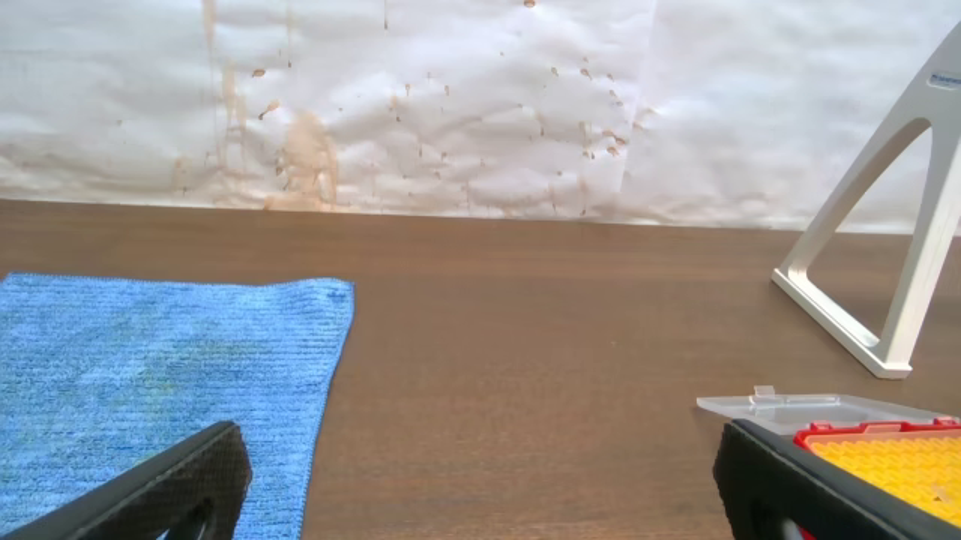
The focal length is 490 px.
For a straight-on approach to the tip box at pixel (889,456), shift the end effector eight inches to the right and five inches down.
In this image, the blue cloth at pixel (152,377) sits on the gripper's left.
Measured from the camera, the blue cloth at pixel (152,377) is thirteen inches away.
